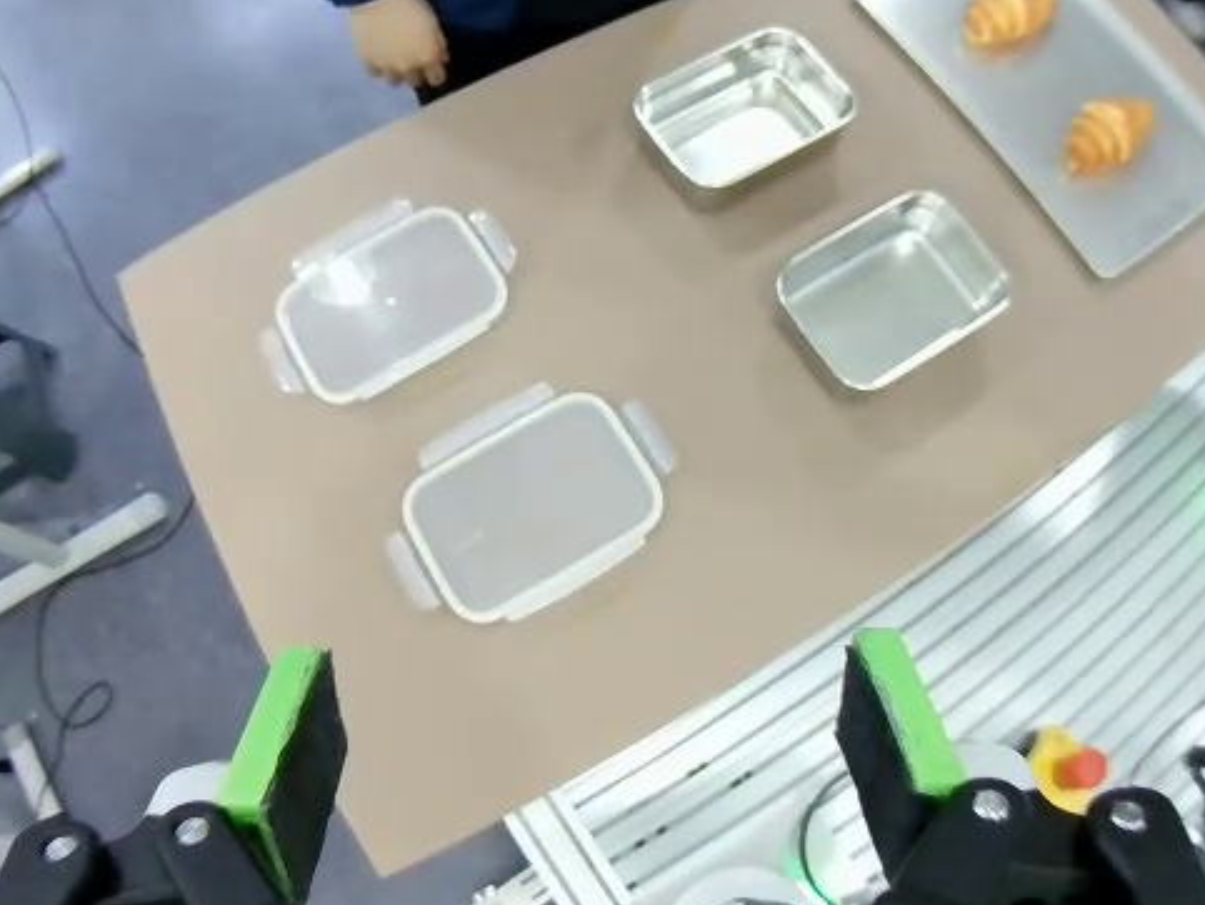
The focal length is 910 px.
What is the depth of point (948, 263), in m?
0.754
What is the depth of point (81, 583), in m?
1.585
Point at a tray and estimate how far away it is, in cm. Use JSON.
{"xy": [1023, 98], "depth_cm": 83.8}
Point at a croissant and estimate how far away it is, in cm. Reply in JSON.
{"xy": [1111, 133], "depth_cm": 77.4}
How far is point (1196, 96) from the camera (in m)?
0.833
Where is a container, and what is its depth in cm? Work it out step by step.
Location: (538, 496)
Edges: (401, 579), (656, 426)
Size in the image = √((656 − 401)² + (579 − 426)²) = 297 px
Actual size ≈ 23.6 cm
Depth = focal length × actual size ÷ size in the image = 910 × 23.6 ÷ 297 = 72.3 cm
